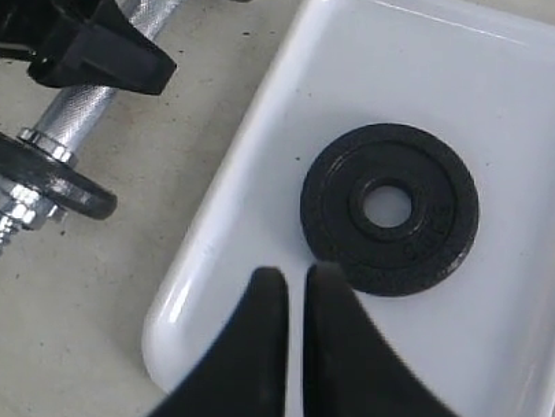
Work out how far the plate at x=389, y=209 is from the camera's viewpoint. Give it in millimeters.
About 367 mm.
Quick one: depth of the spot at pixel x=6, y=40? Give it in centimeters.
About 30.7 cm.
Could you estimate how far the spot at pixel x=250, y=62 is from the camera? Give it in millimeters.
About 414 mm.
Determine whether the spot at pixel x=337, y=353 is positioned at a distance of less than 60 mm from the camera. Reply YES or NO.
NO.
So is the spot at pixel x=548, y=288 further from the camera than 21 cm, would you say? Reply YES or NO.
YES.
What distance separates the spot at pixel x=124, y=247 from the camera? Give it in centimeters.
About 38.9 cm.
